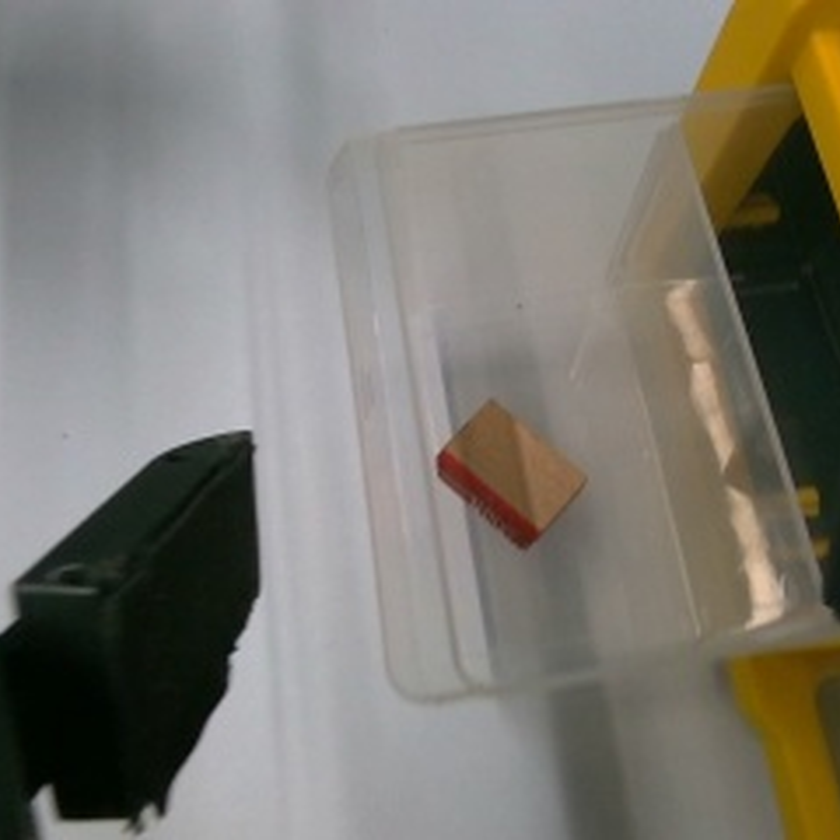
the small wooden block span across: 0.033 m.
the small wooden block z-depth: 0.207 m.
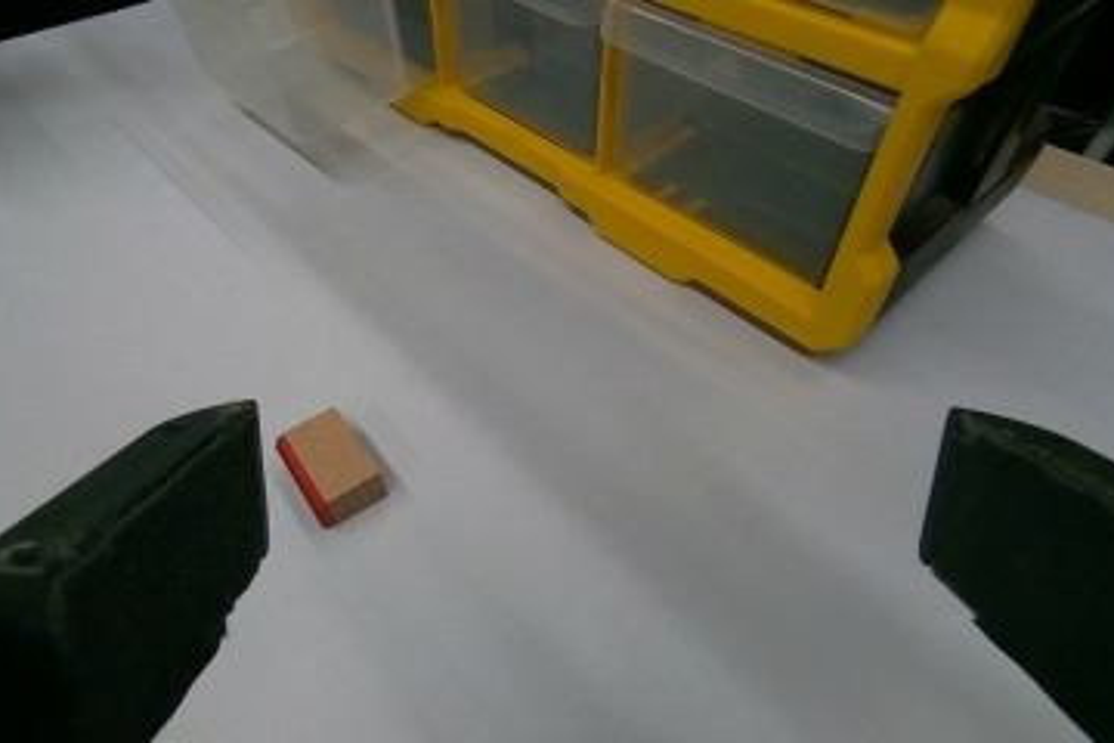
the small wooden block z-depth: 0.230 m.
